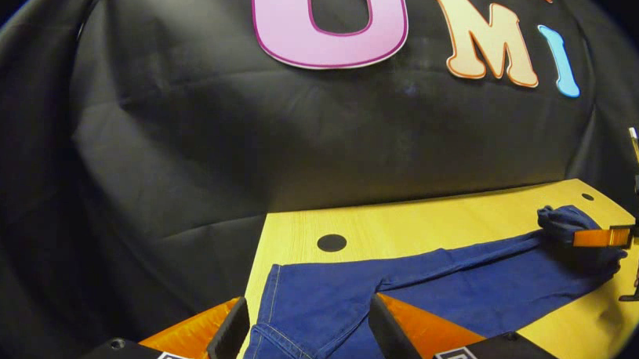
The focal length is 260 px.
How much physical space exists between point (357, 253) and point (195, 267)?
442 millimetres

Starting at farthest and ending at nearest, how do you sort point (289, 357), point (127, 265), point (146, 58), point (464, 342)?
point (127, 265) → point (146, 58) → point (289, 357) → point (464, 342)

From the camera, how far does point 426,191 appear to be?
0.556 metres

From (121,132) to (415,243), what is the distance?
0.648 meters

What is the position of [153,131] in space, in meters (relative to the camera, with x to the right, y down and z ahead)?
(-0.338, -0.120, 0.426)

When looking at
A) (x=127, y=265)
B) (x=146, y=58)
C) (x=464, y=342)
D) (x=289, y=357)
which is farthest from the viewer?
(x=127, y=265)

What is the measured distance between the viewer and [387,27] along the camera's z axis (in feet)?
1.241

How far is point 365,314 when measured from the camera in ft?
0.889

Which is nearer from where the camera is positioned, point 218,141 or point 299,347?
point 299,347

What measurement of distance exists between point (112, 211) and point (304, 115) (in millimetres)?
516

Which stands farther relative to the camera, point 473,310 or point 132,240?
point 132,240

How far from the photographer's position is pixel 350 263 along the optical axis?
0.386m

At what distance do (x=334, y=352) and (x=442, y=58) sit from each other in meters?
0.585

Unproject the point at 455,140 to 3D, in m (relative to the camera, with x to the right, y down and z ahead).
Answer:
(0.304, -0.102, 0.496)

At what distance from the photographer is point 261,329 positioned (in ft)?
0.852

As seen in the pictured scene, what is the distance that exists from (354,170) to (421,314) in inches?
16.89

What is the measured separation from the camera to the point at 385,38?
0.389 metres

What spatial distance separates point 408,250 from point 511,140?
0.442 metres

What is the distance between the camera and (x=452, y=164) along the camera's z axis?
524 mm

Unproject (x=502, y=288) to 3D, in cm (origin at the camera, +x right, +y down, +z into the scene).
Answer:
(27.4, 17.4, 26.1)

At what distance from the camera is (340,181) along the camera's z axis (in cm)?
53.2

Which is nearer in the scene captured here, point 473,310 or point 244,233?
point 473,310

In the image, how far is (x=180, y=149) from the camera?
458mm
